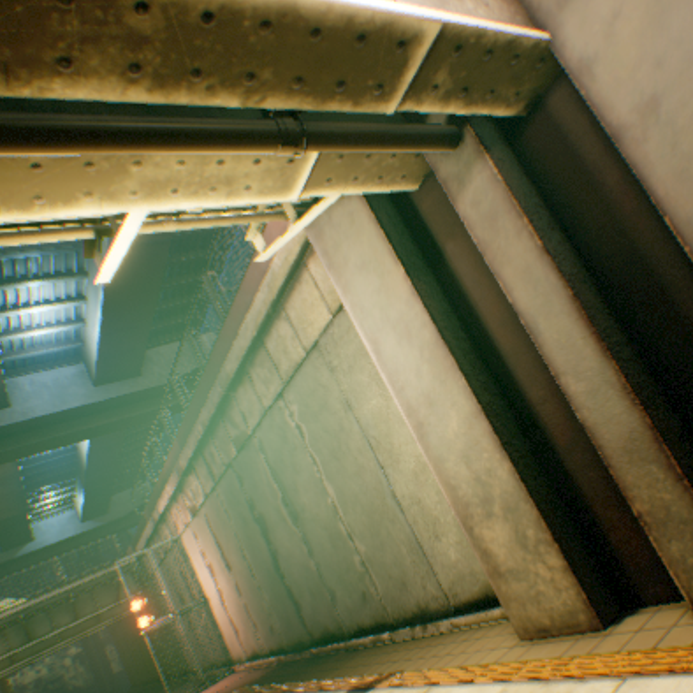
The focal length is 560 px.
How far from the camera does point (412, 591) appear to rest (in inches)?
341

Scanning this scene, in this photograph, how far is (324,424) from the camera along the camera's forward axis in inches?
384

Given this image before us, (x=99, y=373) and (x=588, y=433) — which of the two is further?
(x=99, y=373)

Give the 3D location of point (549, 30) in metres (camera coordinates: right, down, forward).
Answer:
(1.45, -2.20, 4.00)

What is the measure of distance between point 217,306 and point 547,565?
9572 millimetres

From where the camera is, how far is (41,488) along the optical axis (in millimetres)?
40990

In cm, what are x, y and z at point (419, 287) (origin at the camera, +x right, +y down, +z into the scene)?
(78, -59, 581)

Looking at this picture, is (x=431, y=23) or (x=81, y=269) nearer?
(x=431, y=23)

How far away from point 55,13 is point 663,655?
4943 mm

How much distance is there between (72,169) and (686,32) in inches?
151

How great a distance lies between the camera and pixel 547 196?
4664 millimetres

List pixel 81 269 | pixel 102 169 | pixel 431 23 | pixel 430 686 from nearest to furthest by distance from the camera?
pixel 431 23
pixel 102 169
pixel 430 686
pixel 81 269

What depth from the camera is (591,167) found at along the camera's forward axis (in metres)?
4.29

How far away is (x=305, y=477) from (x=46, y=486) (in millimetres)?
36715

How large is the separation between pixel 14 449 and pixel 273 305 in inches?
873

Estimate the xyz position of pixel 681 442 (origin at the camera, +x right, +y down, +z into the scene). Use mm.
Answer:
(2537, 722, 3906)

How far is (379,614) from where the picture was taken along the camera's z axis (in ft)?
32.0

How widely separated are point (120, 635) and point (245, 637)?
1341 inches

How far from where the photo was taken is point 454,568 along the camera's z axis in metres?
7.60

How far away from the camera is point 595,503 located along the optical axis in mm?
4851

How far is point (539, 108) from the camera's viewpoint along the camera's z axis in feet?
15.0

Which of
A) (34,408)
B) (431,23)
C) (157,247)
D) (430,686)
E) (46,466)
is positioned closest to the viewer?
(431,23)

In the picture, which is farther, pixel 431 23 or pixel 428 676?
pixel 428 676
